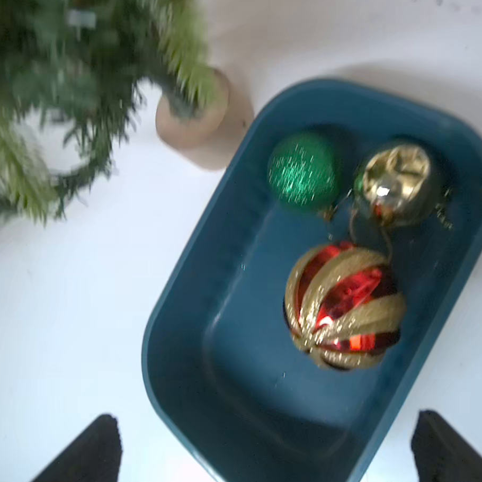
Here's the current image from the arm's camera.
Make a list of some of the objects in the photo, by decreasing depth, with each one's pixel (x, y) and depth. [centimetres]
green glitter ball: [303, 168], 25.4 cm
shiny gold ornament: [401, 184], 22.1 cm
red and gold ornament: [344, 306], 20.7 cm

